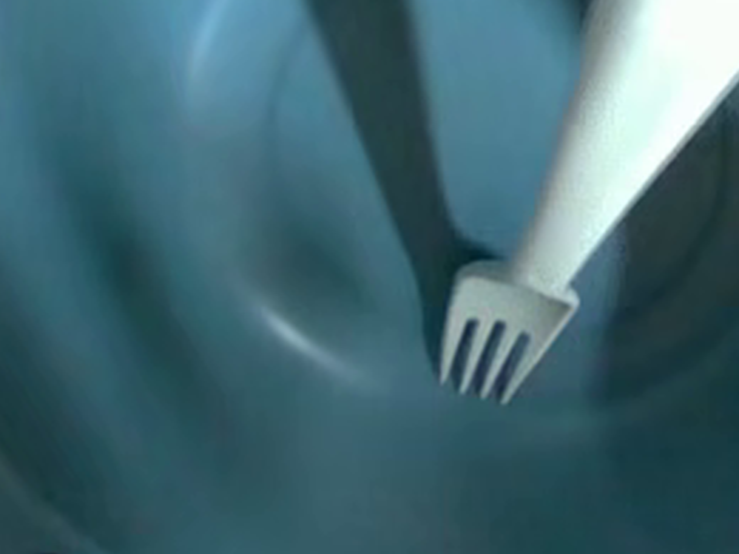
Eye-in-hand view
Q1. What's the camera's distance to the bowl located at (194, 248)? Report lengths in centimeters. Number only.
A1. 20

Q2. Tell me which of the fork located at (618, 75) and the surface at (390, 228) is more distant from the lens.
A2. surface at (390, 228)

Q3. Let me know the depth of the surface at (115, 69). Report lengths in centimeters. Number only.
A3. 16

